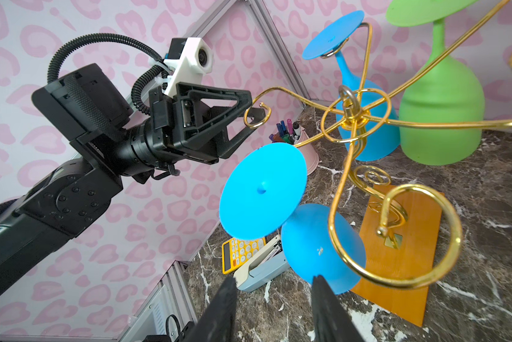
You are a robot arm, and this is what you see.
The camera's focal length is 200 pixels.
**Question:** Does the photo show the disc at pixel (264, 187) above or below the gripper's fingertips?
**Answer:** above

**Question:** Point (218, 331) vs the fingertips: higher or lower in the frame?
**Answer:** lower

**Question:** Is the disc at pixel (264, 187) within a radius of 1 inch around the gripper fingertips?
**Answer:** no

